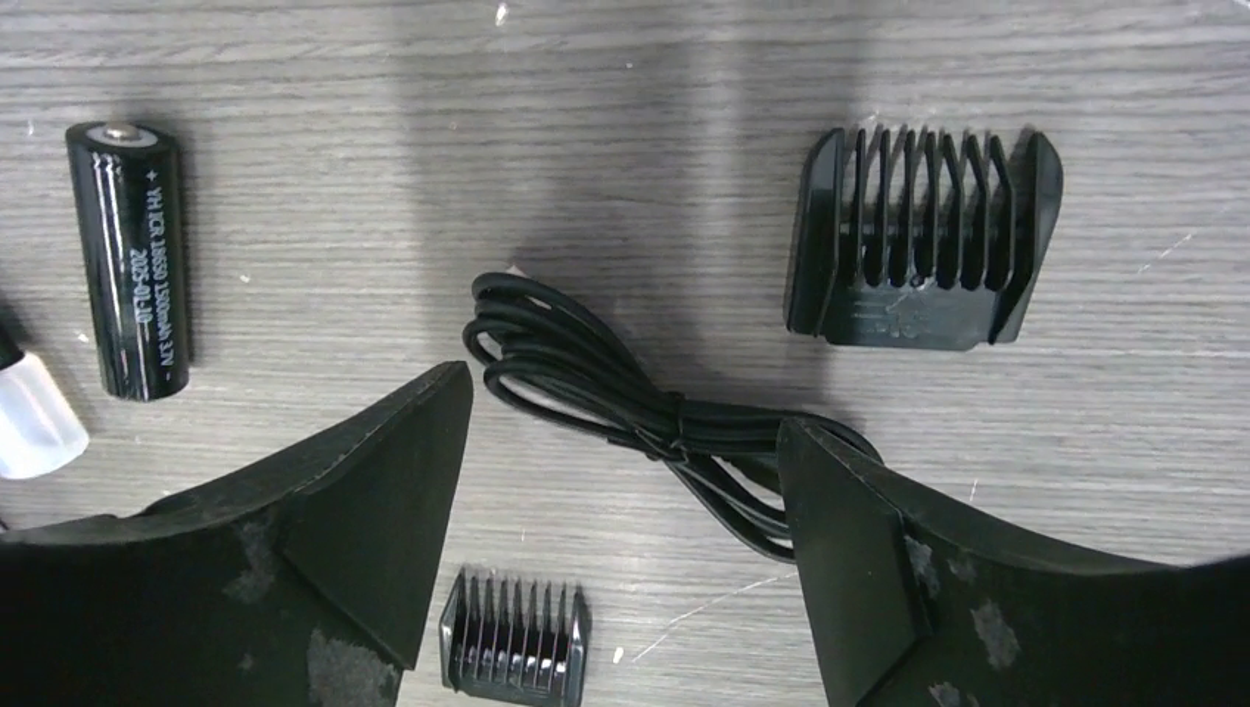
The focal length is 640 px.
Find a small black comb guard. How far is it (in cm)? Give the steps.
Pixel: (917, 261)
Edge pixels: (796, 231), (1047, 244)
Apparent size = √((1047 - 796)² + (244 - 231)²) = 251 px
Physical size ≈ 4.9 cm
Distance from the camera = focal length × physical size / apparent size = 640 × 4.9 / 251 = 12.5 cm
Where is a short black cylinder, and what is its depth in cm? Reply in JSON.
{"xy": [123, 155], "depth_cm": 12.9}
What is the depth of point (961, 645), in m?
0.067
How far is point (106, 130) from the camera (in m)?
0.131
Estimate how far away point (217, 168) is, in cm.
14.4
